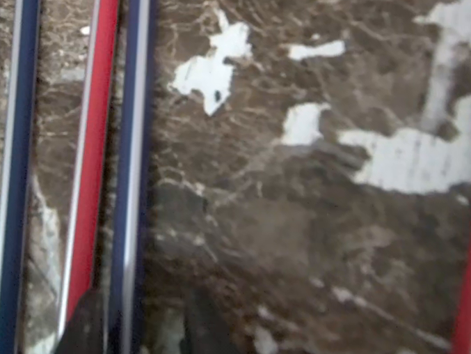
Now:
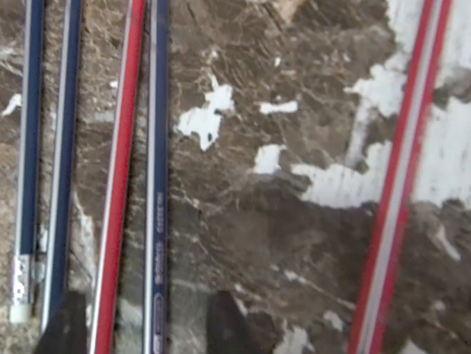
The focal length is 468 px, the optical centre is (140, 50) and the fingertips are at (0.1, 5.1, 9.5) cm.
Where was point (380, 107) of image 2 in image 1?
out of view
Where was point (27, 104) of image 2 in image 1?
out of view
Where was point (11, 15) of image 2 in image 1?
out of view
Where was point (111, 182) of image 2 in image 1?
[80, 161]
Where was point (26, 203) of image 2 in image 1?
out of view
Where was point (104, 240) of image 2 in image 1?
[70, 241]
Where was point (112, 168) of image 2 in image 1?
[81, 142]
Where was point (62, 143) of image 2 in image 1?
[16, 111]
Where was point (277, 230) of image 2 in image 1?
[319, 227]
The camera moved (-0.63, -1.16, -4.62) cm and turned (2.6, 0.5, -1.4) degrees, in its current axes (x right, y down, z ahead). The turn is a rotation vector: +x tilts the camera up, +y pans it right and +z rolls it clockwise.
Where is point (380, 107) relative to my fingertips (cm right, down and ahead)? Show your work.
Same point in image 1: out of view, so can't triangulate
Depth: about 14.1 cm
Right of the camera = (x - centre x) * depth / focal length = (380 - 140) * 14.1 / 468 = 7.2 cm
Down from the camera = (y - centre y) * depth / focal length = (107 - 50) * 14.1 / 468 = 1.7 cm
From the fingertips = (right, down, depth) - fingertips = (7.2, 1.7, 14.1) - (0.1, 5.1, 9.5) = (7.1, -3.4, 4.6) cm
Would closing now pinch that exact spot? no
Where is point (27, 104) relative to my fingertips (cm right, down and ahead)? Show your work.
Same point in image 1: out of view, so can't triangulate
Depth: about 18.0 cm
Right of the camera: about -4.3 cm
Down from the camera: about 1.9 cm
From the fingertips = (right, down, depth) - fingertips = (-4.3, 1.9, 18.0) - (0.1, 5.1, 9.5) = (-4.4, -3.2, 8.5) cm
Would closing now pinch that exact spot? no
